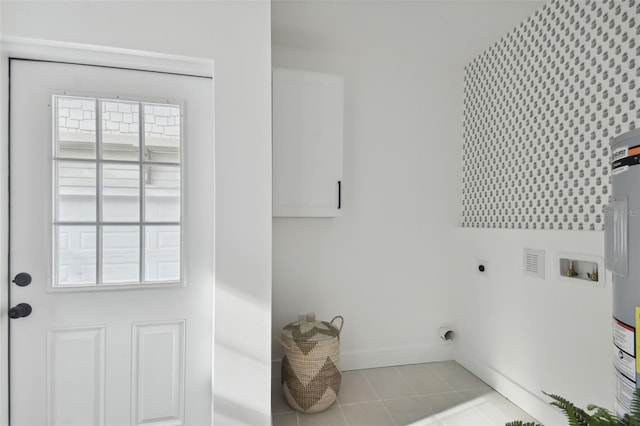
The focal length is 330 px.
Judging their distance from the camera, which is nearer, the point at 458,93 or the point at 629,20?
the point at 629,20

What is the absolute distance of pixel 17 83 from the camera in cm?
159

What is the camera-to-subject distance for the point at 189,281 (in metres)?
1.80

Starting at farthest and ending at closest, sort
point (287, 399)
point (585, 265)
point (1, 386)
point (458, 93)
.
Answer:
1. point (458, 93)
2. point (287, 399)
3. point (585, 265)
4. point (1, 386)

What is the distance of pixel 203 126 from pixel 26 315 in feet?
4.11

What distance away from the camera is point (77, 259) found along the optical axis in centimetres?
167

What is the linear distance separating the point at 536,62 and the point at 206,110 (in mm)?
2141

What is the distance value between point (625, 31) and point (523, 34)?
2.32ft

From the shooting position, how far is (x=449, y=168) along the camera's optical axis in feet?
9.89

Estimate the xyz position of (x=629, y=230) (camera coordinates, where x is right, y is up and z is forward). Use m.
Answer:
(0.83, -0.05, 0.90)

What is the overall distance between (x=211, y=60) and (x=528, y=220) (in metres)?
2.22

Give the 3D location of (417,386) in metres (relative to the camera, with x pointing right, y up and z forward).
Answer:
(0.73, -1.30, 2.50)

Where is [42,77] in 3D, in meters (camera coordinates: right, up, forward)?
(-1.34, 0.65, 1.61)

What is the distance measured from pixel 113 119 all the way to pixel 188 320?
111 cm

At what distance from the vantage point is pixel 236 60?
1717 millimetres

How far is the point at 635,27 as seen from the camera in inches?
65.9

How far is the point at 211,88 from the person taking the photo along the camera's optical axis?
5.98 feet

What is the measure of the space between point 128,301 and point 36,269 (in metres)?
0.44

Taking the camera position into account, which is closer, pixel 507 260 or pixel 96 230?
pixel 96 230

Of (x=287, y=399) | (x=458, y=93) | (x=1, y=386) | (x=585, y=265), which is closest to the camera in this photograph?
(x=1, y=386)

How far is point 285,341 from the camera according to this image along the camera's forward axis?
2.23m

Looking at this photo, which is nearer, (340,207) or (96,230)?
(96,230)

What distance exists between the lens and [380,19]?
2387 mm
